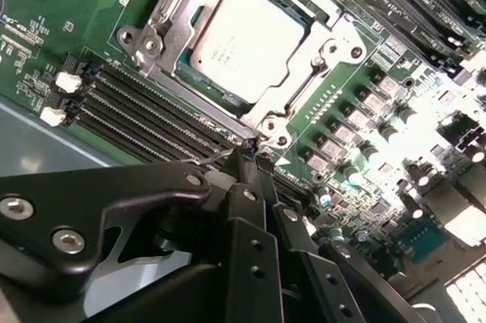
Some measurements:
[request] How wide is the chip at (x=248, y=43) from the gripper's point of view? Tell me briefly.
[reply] Somewhere near 4.0 centimeters.
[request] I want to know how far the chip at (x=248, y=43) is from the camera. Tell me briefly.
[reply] Approximately 16.9 centimeters.
